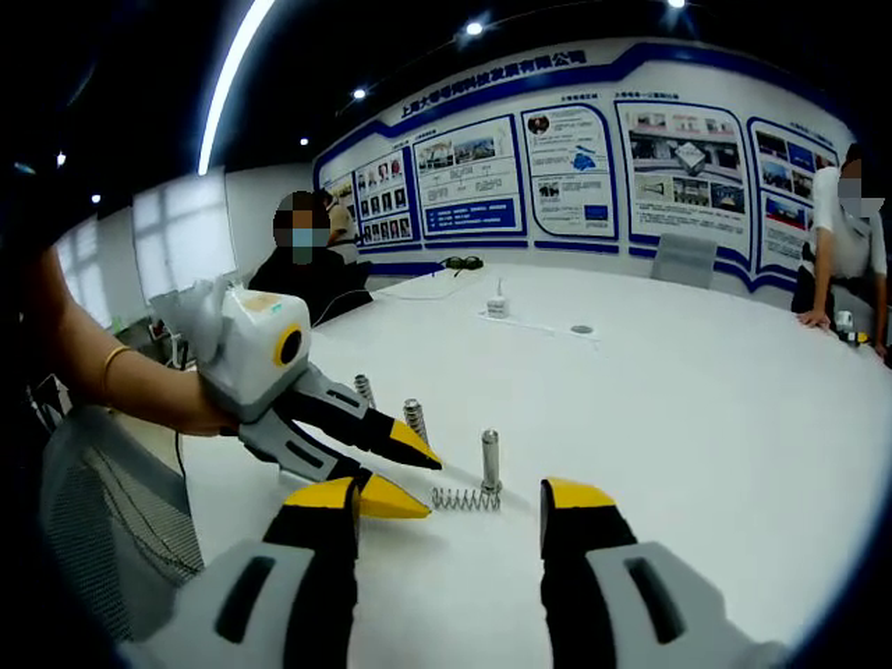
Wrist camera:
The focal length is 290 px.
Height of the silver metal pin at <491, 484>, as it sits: 58 mm
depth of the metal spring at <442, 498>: 205 mm
